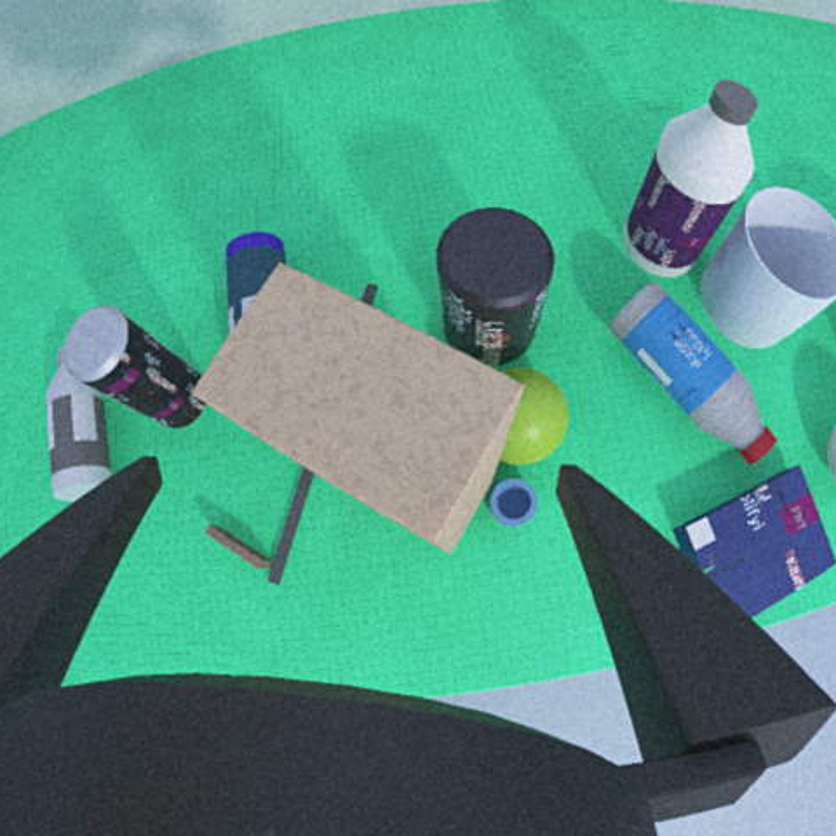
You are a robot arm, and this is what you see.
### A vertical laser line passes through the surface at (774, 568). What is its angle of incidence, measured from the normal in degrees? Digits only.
0

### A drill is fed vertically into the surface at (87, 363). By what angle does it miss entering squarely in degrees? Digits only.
1

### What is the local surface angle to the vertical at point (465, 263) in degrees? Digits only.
90

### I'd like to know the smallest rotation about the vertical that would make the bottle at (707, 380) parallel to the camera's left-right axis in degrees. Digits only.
51

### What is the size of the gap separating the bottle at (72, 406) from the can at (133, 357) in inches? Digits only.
1.6

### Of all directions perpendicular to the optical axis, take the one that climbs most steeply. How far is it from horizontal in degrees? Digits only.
15

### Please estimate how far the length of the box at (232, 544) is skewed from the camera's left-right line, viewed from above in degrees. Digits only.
29

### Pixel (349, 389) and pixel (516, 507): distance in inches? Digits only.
9.7

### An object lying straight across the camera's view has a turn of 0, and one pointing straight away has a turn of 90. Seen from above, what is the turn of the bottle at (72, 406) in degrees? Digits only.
74

